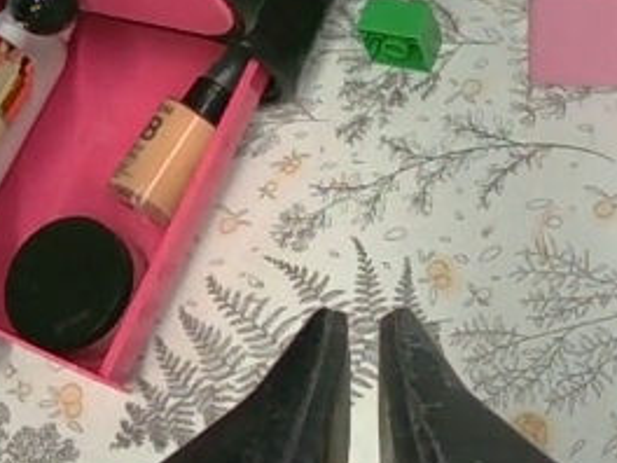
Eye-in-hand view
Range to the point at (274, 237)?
approximately 484 millimetres
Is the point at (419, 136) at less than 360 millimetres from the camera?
no
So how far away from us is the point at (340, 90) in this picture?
approximately 505 millimetres
